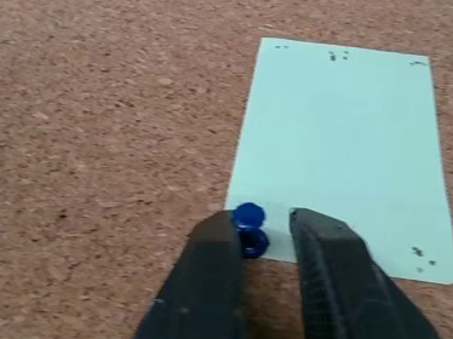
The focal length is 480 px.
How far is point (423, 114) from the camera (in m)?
0.127
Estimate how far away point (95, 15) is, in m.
0.159
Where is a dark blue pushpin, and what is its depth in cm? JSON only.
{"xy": [247, 216], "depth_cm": 9.5}
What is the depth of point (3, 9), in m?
0.162
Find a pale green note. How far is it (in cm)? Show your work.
Location: (340, 134)
Edge pixels: (238, 145), (441, 170)
Apparent span = √((441 − 238)² + (170 − 145)²) = 205 px
Real span ≈ 5.0 cm
Depth = focal length × real span ÷ apparent span = 480 × 5.0 ÷ 205 = 11.7 cm
